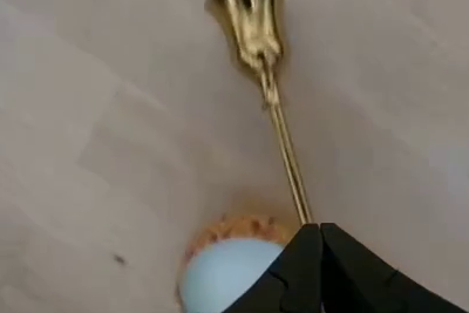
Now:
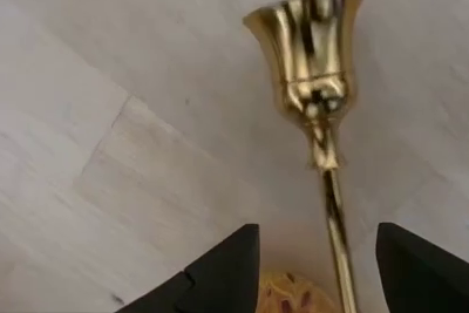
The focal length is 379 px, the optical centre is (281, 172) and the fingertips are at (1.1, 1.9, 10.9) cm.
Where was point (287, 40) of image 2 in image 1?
[234, 10]
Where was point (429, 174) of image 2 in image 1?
[361, 118]
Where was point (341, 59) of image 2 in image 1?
[275, 24]
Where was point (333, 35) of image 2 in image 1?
[267, 6]
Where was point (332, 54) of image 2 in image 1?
[267, 20]
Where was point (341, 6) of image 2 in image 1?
out of view
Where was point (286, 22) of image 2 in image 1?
out of view
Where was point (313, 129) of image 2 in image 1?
[260, 77]
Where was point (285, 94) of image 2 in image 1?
[239, 54]
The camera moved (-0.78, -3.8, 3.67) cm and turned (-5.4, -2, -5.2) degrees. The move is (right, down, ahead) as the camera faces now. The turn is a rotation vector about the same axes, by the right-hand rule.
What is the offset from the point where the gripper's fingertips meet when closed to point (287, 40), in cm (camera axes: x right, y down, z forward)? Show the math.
Match in image 1: (234, 10)
Lens distortion: small
Without the rotation = (234, 10) rotated by (5.4, 2, 5.2) degrees = (263, -37)
Parallax in y = -37 − 40 = -77 px
Pixels from centre = -37 − 172 = -209 px
Depth = (focal length × move down − pixels from centre × move ahead) / parallax = (379 × (-3.8) − (-209) × 3.67) / (-77) = (-1440.2 − (-767.03)) / (-77) = -673.17 / (-77) = 8.7 cm
Right of the camera = (x − centre x) × depth / focal length = (287 − 281) × 8.7 / 379 = 0.1 cm
Down from the camera = (y − centre y) × depth / focal length = (40 − 172) × 8.7 / 379 = -3.0 cm
From the fingertips = (right, down, depth) − fingertips = (0.1, -3.0, 8.7) − (1.1, 1.9, 10.9) = (-1.0, -4.9, -2.2) cm
Between the fingers? no
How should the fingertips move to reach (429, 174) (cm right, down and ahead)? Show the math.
Match in image 1: (361, 118)
Lens distortion: small
Without the rotation = (361, 118) rotated by (5.4, 2, 5.2) degrees = (383, 89)
Parallax in y = 89 − 174 = -85 px
Pixels from centre = 89 − 172 = -83 px
Depth = (focal length × move down − pixels from centre × move ahead) / parallax = (379 × (-3.8) − (-83) × 3.67) / (-85) = (-1440.2 − (-304.61)) / (-85) = -1135.59 / (-85) = 13.4 cm
Right of the camera = (x − centre x) × depth / focal length = (429 − 281) × 13.4 / 379 = 5.2 cm
Down from the camera = (y − centre y) × depth / focal length = (174 − 172) × 13.4 / 379 = 0.1 cm
From the fingertips = (right, down, depth) − fingertips = (5.2, 0.1, 13.4) − (1.1, 1.9, 10.9) = (4.1, -1.8, 2.5) cm
Between the fingers? no
